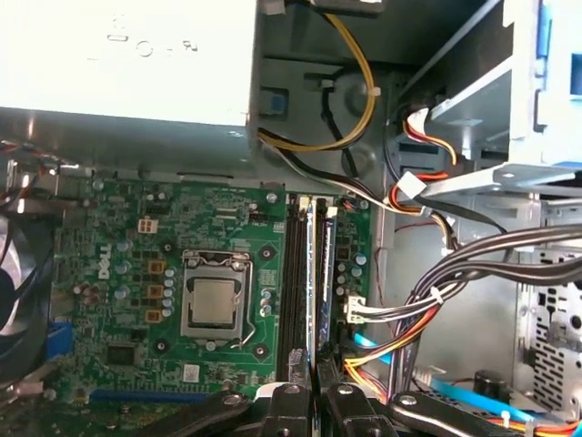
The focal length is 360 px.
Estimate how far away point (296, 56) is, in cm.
29.0
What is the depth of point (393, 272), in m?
0.303
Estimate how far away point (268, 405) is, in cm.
10.2
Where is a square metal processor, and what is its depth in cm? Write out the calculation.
Location: (213, 296)
Edges: (213, 279), (213, 323)
Size in the image = 323 - 279 = 44 px
Physical size ~ 3.3 cm
Distance = focal length * physical size / size in the image = 360 * 3.3 / 44 = 27.0 cm
